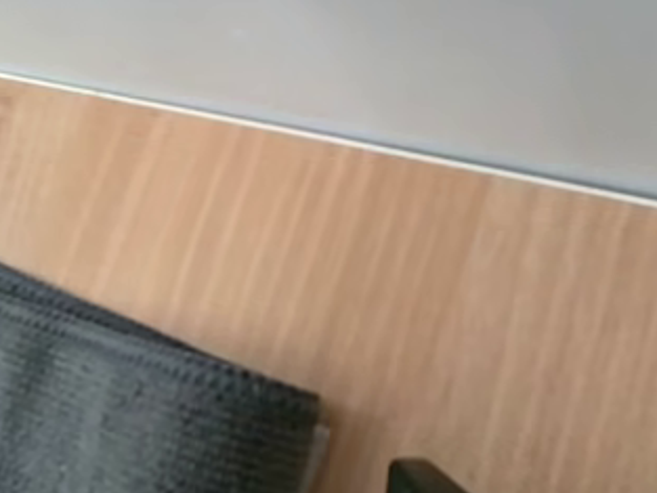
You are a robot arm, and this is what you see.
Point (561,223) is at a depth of 15.6 centimeters.
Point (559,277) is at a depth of 15.2 centimeters.
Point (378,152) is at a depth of 17.2 centimeters.
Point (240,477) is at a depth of 15.4 centimeters.
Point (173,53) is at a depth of 16.6 centimeters.
